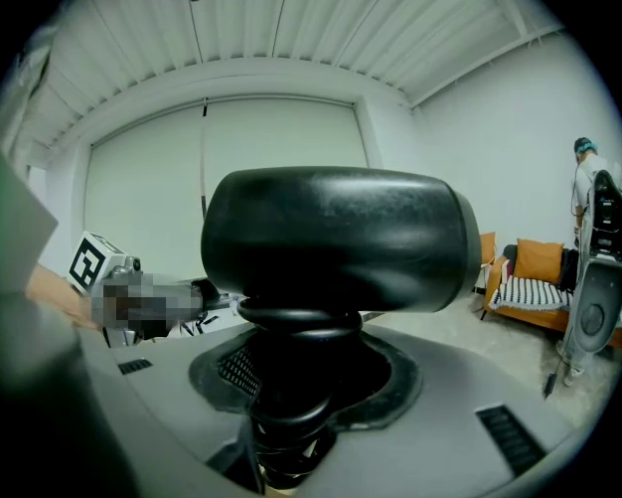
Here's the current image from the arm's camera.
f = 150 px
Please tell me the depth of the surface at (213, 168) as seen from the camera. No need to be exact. 112cm
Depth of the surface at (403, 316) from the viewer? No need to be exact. 143cm
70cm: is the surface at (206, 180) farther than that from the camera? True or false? true
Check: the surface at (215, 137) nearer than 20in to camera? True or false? false
